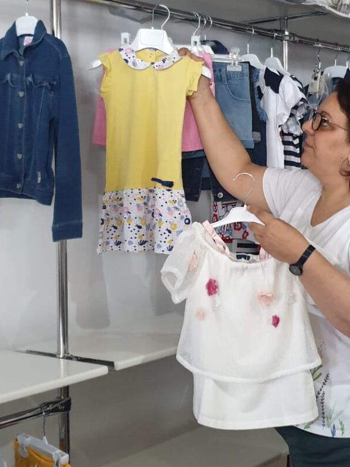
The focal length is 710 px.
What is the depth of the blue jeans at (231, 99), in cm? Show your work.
Opposite edges: (240, 64), (245, 148)
Real size ≈ 27.3 cm
Size in the image = √((245 - 240)² + (148 - 64)²) = 84 px
Depth = focal length · real size / size in the image = 710 · 27.3 / 84 = 230.8 cm
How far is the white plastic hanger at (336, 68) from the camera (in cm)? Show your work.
Opposite edges: (336, 52), (336, 77)
Real size ≈ 10.3 cm
Size in the image = 77 - 52 = 25 px
Depth = focal length · real size / size in the image = 710 · 10.3 / 25 = 292.5 cm
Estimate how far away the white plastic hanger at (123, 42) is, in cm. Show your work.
Opposite edges: (129, 32), (92, 69)
Real size ≈ 15.6 cm
Size in the image = √((129 - 92)² + (69 - 32)²) = 52 px
Depth = focal length · real size / size in the image = 710 · 15.6 / 52 = 213.0 cm
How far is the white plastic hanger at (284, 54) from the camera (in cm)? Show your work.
Opposite edges: (287, 30), (285, 73)
Real size ≈ 15.6 cm
Size in the image = √((287 - 285)² + (73 - 30)²) = 43 px
Depth = focal length · real size / size in the image = 710 · 15.6 / 43 = 257.6 cm
